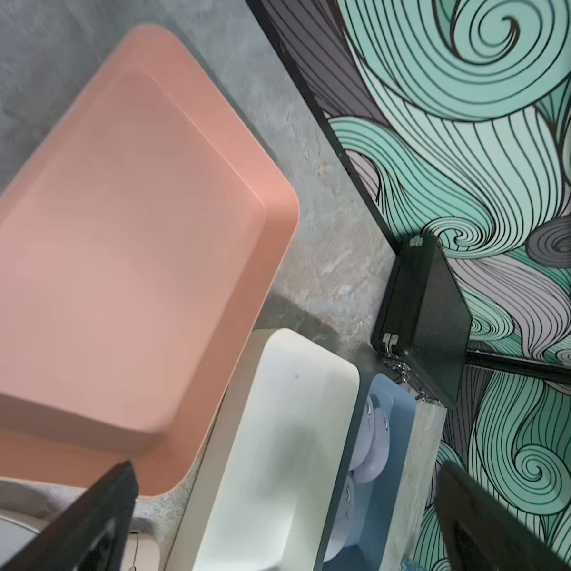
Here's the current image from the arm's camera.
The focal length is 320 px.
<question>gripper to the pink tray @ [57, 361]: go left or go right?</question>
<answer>left</answer>
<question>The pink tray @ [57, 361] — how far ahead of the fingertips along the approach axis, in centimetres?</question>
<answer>about 11.1 centimeters</answer>
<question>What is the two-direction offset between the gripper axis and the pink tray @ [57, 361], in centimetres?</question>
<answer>left by 15.4 centimeters, then down by 5.0 centimeters</answer>
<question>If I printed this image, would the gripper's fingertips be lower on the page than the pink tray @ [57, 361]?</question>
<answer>yes</answer>
